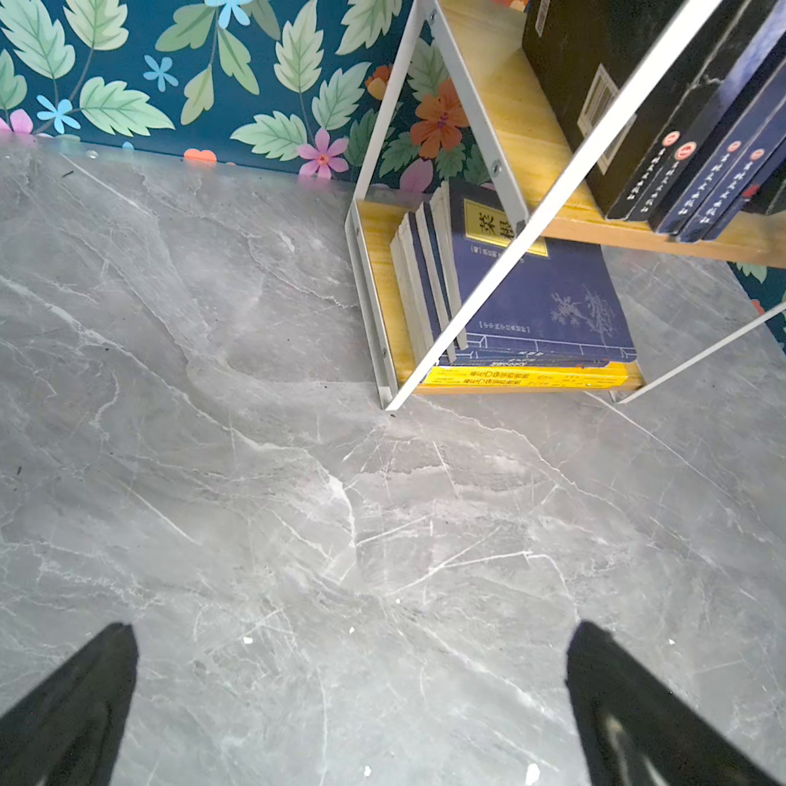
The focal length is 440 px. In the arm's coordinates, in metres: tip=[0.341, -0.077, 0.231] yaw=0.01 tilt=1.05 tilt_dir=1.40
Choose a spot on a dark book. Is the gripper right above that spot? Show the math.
Dark book: at (762, 23)
Going straight down, the gripper lands at: (243, 676)
Error right in the picture ≈ 0.130 m
Error up in the picture ≈ 0.181 m
Picture right, in the arm's axes = (cos(yaw), sin(yaw)) = (cos(0.01), sin(0.01)) = (1.000, 0.010)
Picture up, in the arm's axes = (-sin(yaw), cos(yaw)) = (-0.010, 1.000)
Move = error right * picture right + error up * picture up = 0.130 * (1.000, 0.010) + 0.181 * (-0.010, 1.000) = (0.128, 0.182) m
New position = tip + move = (0.341, -0.077) + (0.128, 0.182) = (0.469, 0.105) m
Distance to move = sqrt(0.128^2 + 0.182^2) = 0.223 m
Lined up (within 0.02 m)? 0.223 >= 0.02, so no
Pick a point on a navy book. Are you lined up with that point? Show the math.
Navy book: at (552, 315)
Going straight down, the gripper lands at: (243, 676)
Error right in the picture ≈ 0.212 m
Error up in the picture ≈ 0.238 m
Picture right, in the arm's axes = (cos(yaw), sin(yaw)) = (cos(0.01), sin(0.01)) = (1.000, 0.010)
Picture up, in the arm's axes = (-sin(yaw), cos(yaw)) = (-0.010, 1.000)
Move = error right * picture right + error up * picture up = 0.212 * (1.000, 0.010) + 0.238 * (-0.010, 1.000) = (0.210, 0.240) m
New position = tip + move = (0.341, -0.077) + (0.210, 0.240) = (0.551, 0.163) m
Distance to move = sqrt(0.210^2 + 0.240^2) = 0.319 m
Lined up (within 0.02 m)? 0.319 >= 0.02, so no
